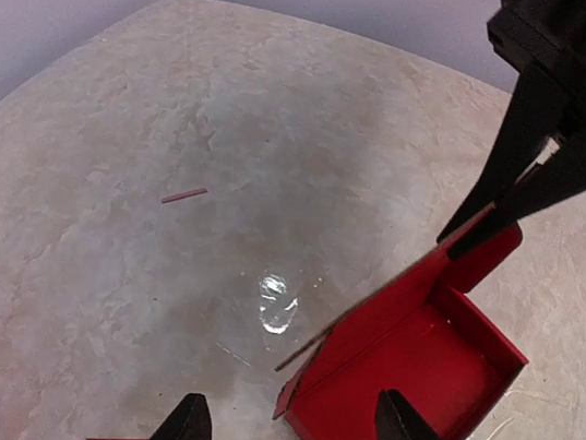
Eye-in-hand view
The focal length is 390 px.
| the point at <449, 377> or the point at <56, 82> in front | point at <449, 377> |
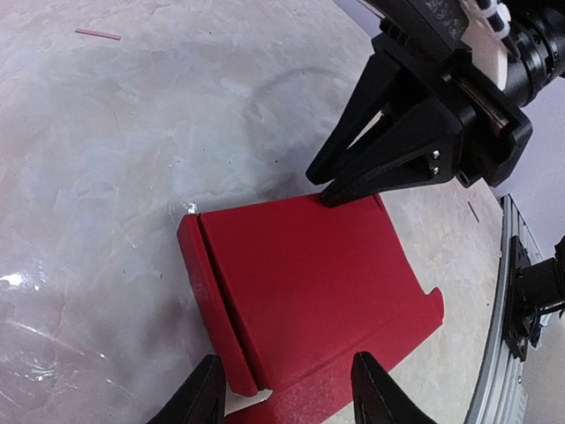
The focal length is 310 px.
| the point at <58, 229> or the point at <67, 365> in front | point at <67, 365> |
